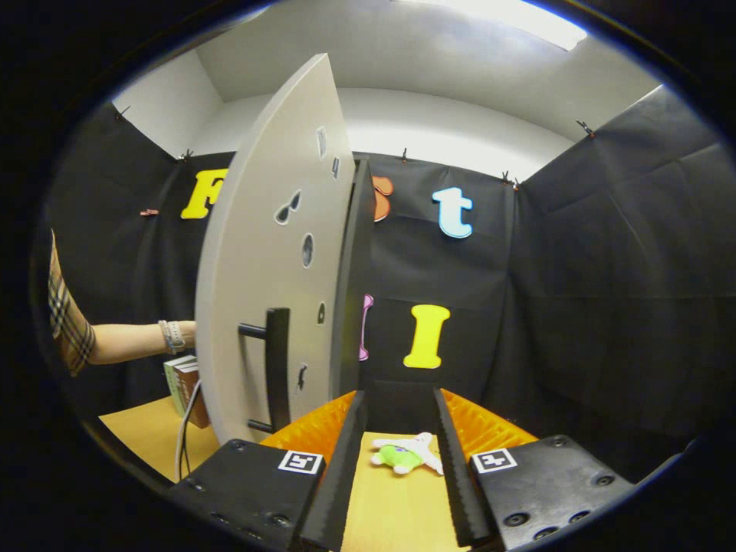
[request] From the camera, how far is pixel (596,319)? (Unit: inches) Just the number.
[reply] 17.3
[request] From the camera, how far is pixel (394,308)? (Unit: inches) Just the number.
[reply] 36.3
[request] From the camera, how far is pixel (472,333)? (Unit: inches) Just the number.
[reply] 35.6
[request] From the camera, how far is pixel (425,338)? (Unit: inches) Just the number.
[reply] 35.8
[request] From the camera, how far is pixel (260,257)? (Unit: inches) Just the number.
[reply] 6.9
